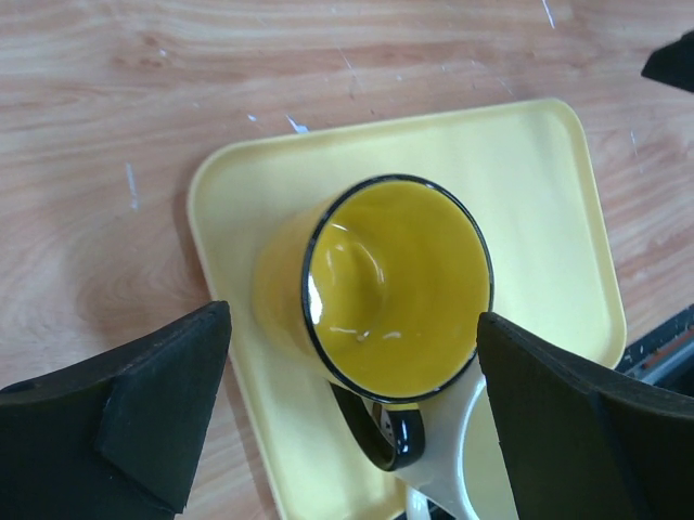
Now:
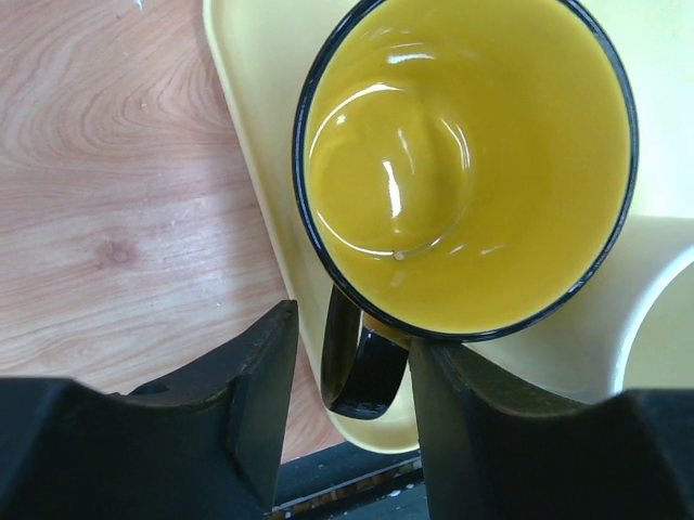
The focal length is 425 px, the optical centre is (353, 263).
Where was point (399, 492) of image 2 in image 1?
out of view
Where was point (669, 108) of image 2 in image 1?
[503, 262]
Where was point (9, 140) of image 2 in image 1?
[5, 321]
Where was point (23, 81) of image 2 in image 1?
[27, 271]
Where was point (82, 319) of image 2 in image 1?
hidden
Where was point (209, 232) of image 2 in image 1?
hidden
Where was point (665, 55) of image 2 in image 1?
[495, 230]
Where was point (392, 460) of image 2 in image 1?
out of view
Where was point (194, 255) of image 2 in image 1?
hidden
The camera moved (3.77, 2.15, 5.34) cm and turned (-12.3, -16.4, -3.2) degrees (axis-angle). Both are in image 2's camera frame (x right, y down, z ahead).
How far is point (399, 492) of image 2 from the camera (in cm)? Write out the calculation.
Same point in image 1: out of view, so can't triangulate
Depth ≈ 21.4 cm
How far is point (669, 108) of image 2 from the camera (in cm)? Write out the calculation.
Same point in image 1: (503, 262)
Lens distortion: small
Without the rotation = (503, 262) rotated by (12.3, 16.4, 3.2) degrees = (669, 175)
Disparity in y = 175 - 108 = 67 px
Pixels from centre = 175 - 263 = -88 px
Depth = (focal length · move down - pixels from centre · move ahead) / disparity = (425 · 2.15 - (-88) · 5.34) / 67 = (913.75 - (-469.92)) / 67 = 1383.67 / 67 = 20.7 cm
